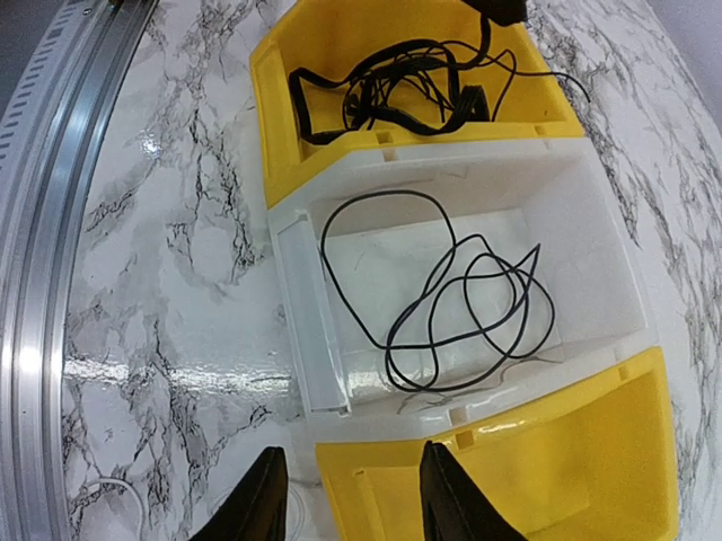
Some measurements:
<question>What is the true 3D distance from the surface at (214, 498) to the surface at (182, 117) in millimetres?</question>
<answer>I'd say 248 millimetres.</answer>
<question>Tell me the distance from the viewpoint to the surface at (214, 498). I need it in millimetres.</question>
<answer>Close to 183 millimetres.</answer>
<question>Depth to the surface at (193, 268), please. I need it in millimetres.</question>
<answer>It's about 218 millimetres away.</answer>
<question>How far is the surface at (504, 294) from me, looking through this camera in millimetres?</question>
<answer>Looks like 234 millimetres.</answer>
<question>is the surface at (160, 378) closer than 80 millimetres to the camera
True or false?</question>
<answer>false</answer>
